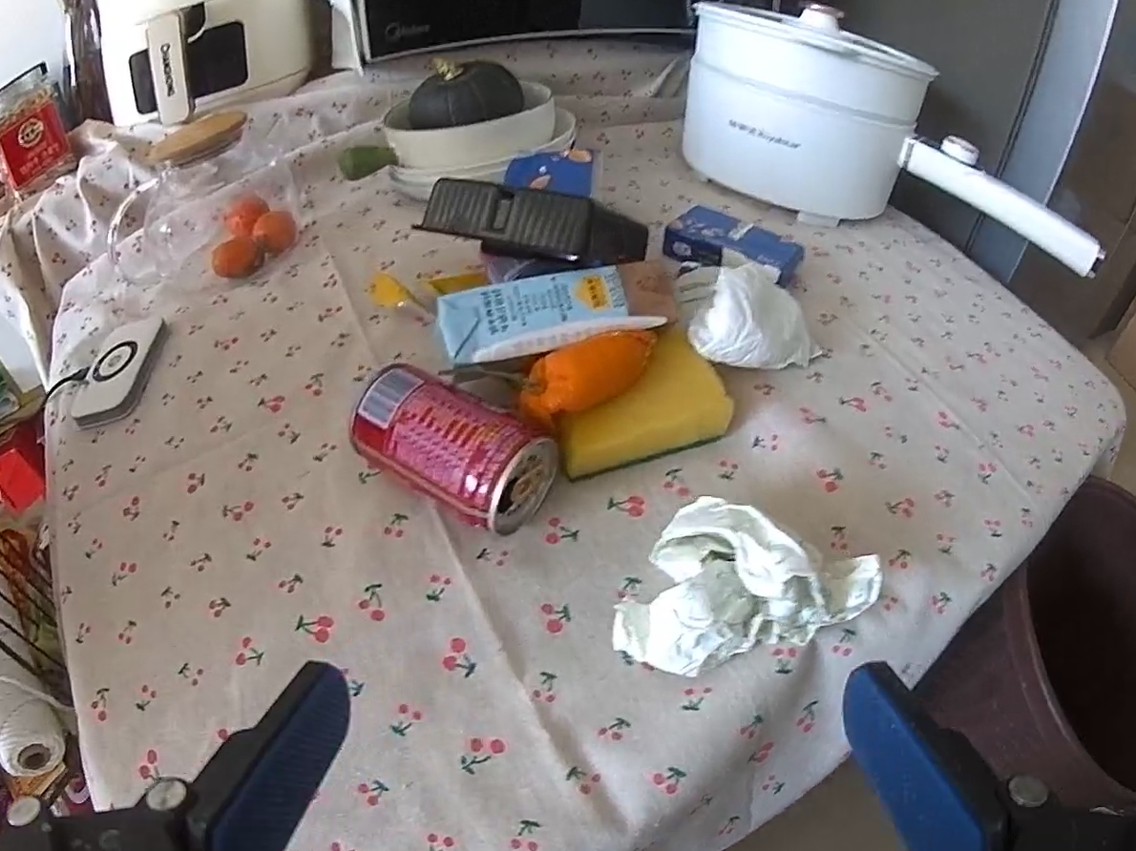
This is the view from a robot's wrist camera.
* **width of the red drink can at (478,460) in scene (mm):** 46
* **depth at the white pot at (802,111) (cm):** 37.6
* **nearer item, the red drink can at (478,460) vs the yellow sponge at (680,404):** red drink can
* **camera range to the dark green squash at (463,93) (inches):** 15.1
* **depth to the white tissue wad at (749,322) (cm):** 28.4
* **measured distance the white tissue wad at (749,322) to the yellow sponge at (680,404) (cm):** 5.9
